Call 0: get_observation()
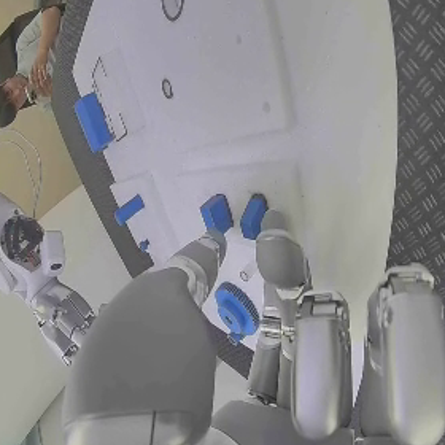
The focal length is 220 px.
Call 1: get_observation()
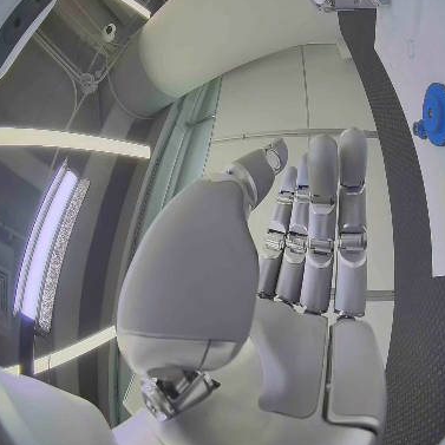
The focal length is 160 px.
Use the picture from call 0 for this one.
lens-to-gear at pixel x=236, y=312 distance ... 21.4 centimeters
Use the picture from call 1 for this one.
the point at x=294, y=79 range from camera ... 103.3 centimeters
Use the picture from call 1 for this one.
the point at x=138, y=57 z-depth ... 106.0 centimeters
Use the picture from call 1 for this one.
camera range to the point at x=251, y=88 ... 125.5 centimeters
